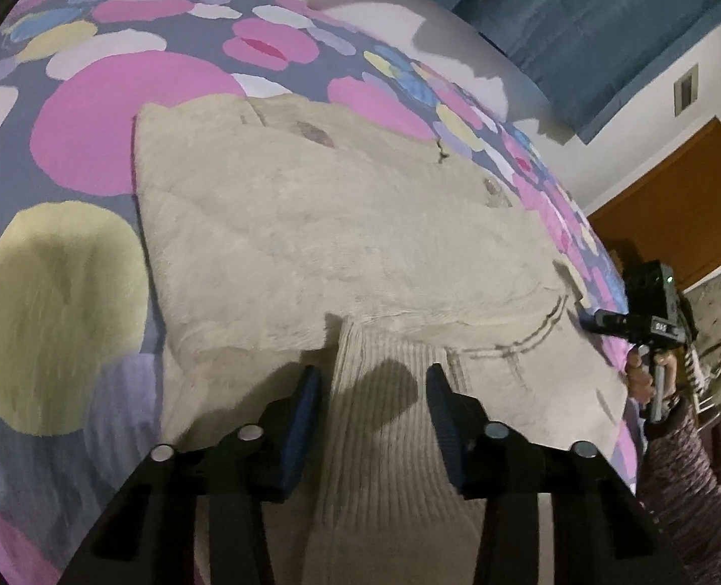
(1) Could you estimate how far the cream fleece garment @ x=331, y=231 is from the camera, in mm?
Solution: 161
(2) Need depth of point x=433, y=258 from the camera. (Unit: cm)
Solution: 19.9
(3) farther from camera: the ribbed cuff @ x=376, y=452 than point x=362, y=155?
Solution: no
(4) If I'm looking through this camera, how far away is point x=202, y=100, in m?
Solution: 0.157
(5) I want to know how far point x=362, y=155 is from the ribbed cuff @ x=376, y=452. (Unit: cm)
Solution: 20.6
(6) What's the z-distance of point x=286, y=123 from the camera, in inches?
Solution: 7.7
